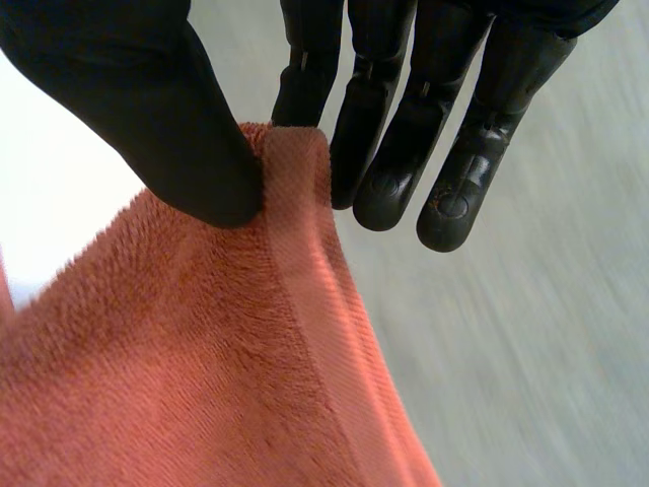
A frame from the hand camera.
> distance from camera to the point at <420, 366> (cm)? Just the number.
55.6
> From where this photo was taken, how far away is the point at <638, 201> (cm)? Just the number.
50.1
> What's the distance to the point at <407, 253> from the camera position (cm)? Just the number.
57.2
> What is the distance between the camera and the point at <595, 47> (cm)? Just the number.
52.7
> The point at <453, 401> — depth (cm)? Just the number.
54.2
> Guess how far the point at <427, 360> is from the lens. In cm, please. Just the number.
55.4
> Roughly how far is the point at <638, 201> from the point at <407, 253> in the actual scene (cm)? Just the number.
29.6
> Can you tell how far the point at <454, 428> is from the camera (cm)? Just the number.
53.9
